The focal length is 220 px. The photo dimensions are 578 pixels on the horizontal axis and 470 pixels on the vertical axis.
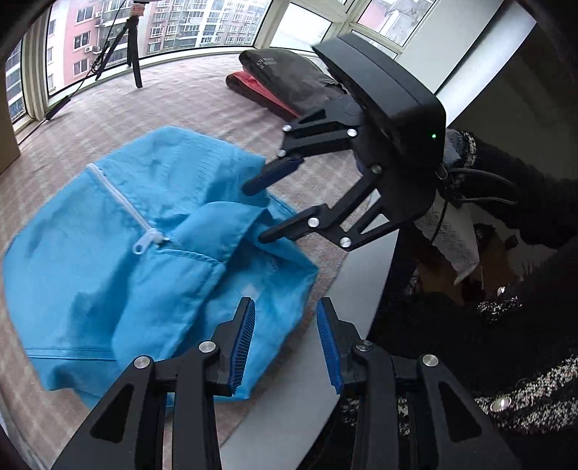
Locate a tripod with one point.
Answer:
(133, 52)

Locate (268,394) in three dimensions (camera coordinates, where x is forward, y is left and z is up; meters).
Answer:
(0.177, 0.019, -0.155)

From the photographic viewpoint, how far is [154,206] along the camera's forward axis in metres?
0.192

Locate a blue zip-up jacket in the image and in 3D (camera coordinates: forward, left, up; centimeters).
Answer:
(144, 235), at (17.2, 13.0, 0.1)

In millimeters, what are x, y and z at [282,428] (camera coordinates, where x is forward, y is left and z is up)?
(159, 5, -189)

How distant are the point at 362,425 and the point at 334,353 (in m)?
0.034

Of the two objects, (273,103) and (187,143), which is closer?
(187,143)

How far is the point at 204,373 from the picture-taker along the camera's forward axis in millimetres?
60

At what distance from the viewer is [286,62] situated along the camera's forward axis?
399 millimetres

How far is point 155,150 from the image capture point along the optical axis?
0.745ft

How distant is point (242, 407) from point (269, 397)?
1.13 inches

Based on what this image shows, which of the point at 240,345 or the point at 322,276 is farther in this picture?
the point at 322,276

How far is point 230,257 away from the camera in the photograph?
0.204 metres

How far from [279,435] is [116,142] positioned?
44.7 cm

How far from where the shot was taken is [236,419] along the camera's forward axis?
0.151 metres

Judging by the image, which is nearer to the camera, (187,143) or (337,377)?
(337,377)

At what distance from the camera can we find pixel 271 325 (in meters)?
0.181

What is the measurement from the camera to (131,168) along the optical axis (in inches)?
8.03

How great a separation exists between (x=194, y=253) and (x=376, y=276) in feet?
0.844
